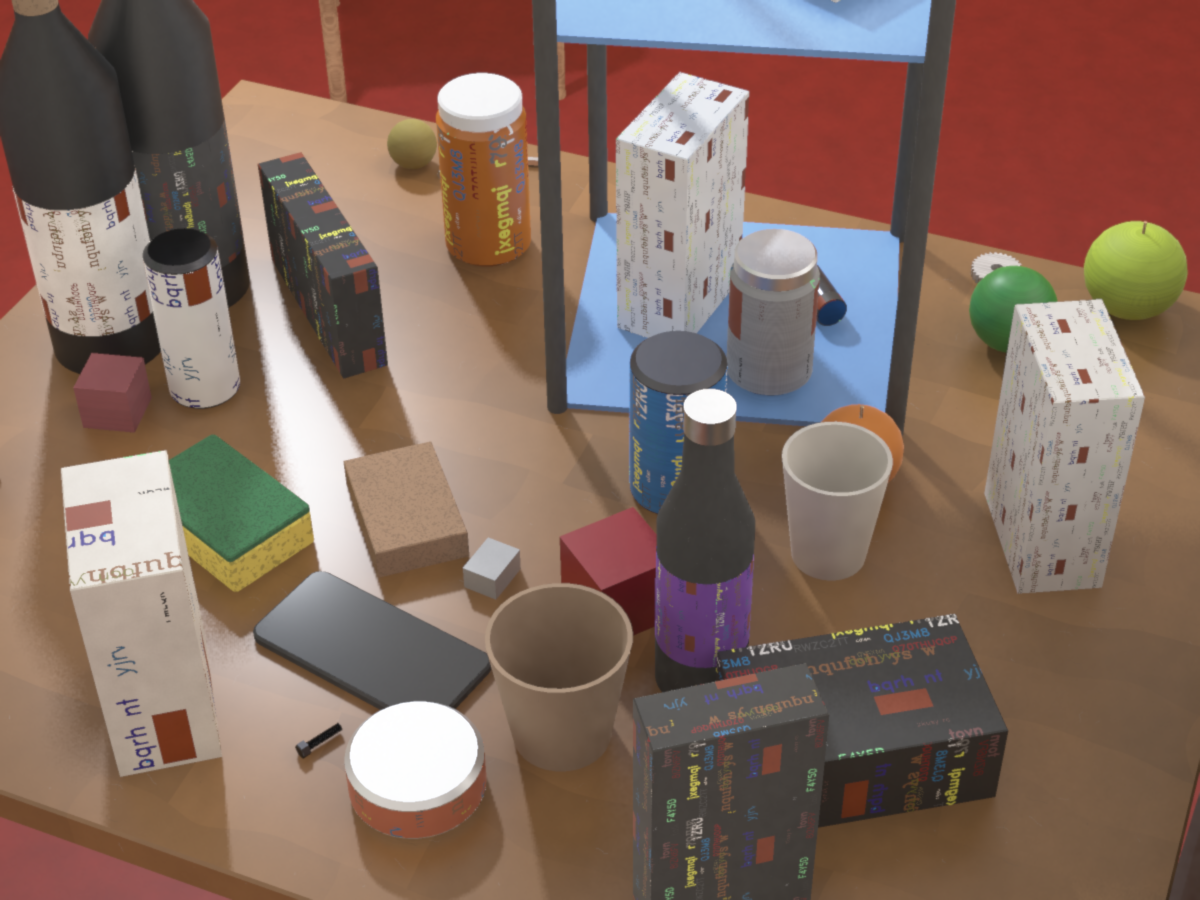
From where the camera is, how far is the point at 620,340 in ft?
5.117

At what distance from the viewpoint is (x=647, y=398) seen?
1352 millimetres

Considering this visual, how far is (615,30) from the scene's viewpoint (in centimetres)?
129.9

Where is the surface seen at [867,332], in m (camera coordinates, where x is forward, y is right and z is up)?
(1.564, 0.208, 0.091)

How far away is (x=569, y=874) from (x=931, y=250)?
26.77 inches

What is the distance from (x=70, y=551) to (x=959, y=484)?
630 millimetres

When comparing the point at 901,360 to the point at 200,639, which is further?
the point at 901,360

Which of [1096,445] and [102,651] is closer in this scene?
[102,651]

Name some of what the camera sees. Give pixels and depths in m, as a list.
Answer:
- jar (484, 169): 1.569 m
- box (324, 265): 1.485 m

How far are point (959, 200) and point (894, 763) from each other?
2219 mm

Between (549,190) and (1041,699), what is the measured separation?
46.9cm

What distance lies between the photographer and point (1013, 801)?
4.045 feet

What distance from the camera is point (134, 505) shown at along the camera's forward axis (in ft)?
3.910

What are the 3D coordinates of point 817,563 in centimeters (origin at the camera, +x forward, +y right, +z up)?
(136.2, 14.7, -7.7)

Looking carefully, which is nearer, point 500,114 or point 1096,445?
point 1096,445

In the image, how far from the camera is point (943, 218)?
3.253m

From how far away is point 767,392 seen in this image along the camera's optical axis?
1.499 metres

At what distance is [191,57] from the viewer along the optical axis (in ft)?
4.768
